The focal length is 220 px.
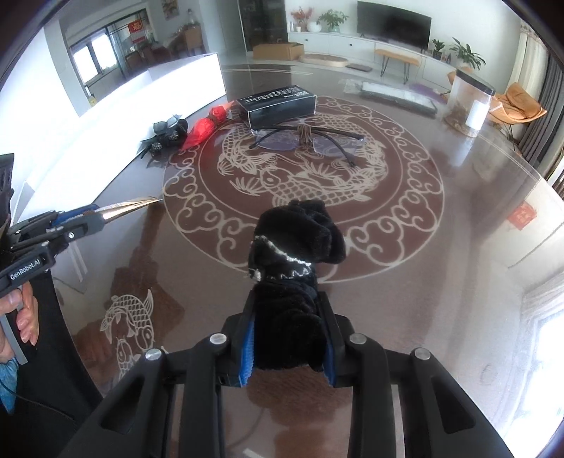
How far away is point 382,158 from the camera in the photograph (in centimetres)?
22.8

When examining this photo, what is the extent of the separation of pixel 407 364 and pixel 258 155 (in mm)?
247

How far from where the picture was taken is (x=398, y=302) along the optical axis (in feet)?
0.486

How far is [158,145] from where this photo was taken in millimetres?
264

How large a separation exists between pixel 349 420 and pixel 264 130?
1.083 ft

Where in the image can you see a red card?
(521, 218)

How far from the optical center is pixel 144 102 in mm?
239

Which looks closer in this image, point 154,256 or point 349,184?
point 154,256

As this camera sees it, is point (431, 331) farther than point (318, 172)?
No

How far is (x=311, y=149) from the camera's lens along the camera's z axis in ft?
0.797

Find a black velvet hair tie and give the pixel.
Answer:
(300, 242)

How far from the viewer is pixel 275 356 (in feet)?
0.286

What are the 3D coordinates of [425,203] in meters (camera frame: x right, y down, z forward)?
(0.148, -0.040, 0.192)

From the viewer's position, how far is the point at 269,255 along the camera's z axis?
0.111 m

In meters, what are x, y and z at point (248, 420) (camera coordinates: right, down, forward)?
(-0.026, 0.127, 0.114)

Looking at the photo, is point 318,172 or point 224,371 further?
point 318,172

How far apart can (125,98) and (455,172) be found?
48.9cm

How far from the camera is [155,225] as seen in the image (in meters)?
0.205

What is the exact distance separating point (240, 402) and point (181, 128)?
34.3 cm
